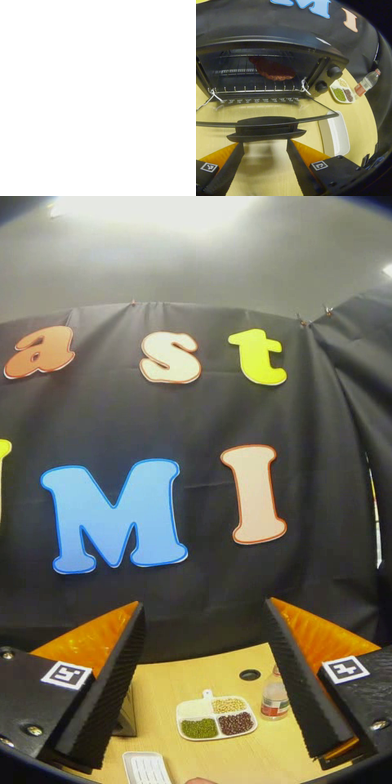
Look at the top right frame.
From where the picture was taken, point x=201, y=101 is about 0.179 m away.
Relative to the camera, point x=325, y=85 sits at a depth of 0.250 m.
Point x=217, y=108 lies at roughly 0.187 m from the camera.
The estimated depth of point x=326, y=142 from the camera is 0.227 m.
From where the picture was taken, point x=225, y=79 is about 0.206 m away.
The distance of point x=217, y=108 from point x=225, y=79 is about 0.094 m.
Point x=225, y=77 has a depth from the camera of 0.207 m.
